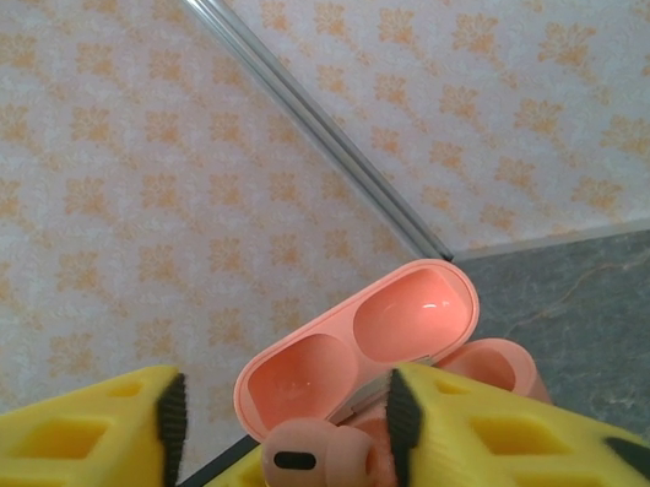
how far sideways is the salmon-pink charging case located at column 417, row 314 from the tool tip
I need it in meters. 0.029 to the right
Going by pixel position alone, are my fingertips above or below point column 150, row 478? above
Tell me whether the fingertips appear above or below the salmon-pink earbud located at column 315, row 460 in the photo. above
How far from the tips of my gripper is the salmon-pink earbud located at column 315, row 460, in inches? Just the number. 0.6
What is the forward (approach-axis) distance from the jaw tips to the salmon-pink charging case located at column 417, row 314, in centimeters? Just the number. 1.8
